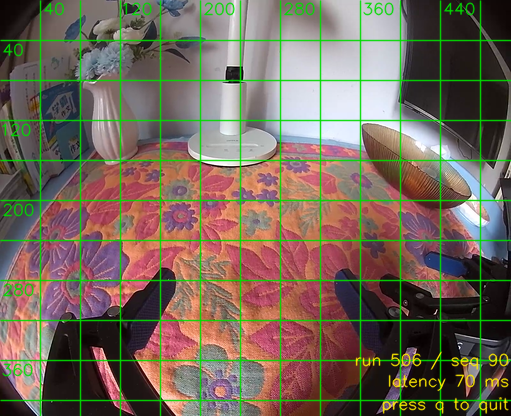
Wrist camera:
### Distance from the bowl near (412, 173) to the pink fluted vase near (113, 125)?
Roughly 464 mm.

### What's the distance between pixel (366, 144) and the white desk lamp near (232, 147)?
Roughly 232 mm.

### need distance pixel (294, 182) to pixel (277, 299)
Roughly 171 mm.

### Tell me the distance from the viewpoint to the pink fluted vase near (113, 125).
Roughly 241 mm.

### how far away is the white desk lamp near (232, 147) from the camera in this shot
Roughly 303 mm.

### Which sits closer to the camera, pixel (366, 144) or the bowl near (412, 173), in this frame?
The bowl near (412, 173).

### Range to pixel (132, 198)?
Roughly 215 mm.

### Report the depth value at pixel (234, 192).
Roughly 236 mm.

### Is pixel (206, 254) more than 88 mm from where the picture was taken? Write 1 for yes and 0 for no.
1

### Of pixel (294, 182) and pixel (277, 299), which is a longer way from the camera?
Pixel (294, 182).

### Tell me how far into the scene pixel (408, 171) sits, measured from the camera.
Roughly 207 mm.

